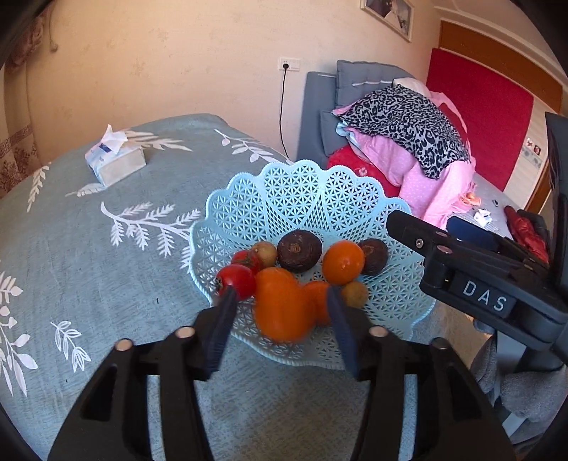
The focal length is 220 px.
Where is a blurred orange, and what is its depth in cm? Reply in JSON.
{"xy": [280, 306], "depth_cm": 13.6}
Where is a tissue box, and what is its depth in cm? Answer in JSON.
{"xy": [115, 161], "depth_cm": 26.9}
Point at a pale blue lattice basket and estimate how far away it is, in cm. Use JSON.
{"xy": [302, 198], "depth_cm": 25.4}
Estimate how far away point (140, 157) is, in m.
0.31
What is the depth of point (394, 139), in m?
1.01
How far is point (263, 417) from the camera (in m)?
0.11
